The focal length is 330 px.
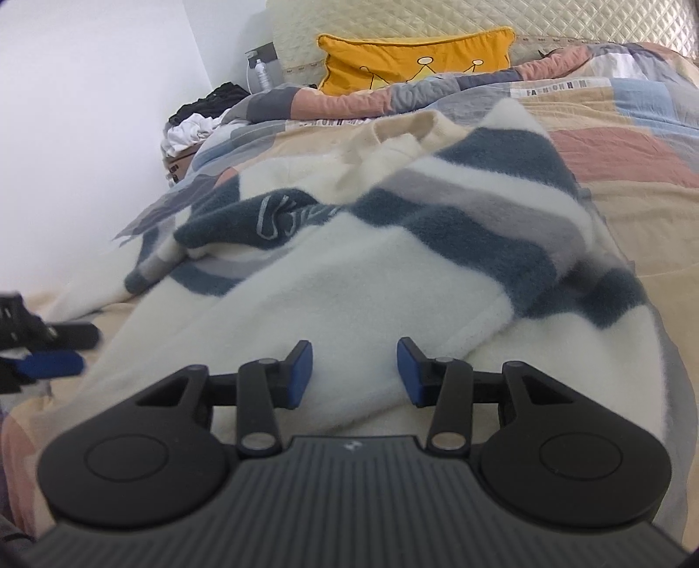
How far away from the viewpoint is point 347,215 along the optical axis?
25.0cm

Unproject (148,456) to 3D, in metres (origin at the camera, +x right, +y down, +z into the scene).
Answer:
(-0.039, 0.035, 0.044)

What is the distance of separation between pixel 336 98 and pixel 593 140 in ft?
1.891

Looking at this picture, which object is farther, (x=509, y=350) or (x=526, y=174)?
(x=526, y=174)

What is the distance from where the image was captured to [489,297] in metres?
0.161

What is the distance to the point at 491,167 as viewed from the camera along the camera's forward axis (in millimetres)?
241

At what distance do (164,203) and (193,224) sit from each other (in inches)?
14.37

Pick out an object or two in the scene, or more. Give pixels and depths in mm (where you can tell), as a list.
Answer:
- patchwork bed (634, 144)
- yellow pillow (415, 57): 853 mm
- striped fleece sweater (350, 280): 192 mm

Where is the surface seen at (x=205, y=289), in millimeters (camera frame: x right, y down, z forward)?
(-146, 19, 291)

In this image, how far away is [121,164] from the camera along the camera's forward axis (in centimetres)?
97.9

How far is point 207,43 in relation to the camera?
48.44 inches

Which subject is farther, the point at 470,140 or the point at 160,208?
the point at 160,208

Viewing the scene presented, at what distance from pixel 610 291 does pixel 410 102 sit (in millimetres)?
659

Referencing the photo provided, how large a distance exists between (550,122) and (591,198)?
0.963 ft

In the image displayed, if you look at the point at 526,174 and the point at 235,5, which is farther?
the point at 235,5

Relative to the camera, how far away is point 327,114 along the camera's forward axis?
714 millimetres

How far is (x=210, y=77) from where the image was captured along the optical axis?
1.356 m

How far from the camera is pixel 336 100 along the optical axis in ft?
2.319
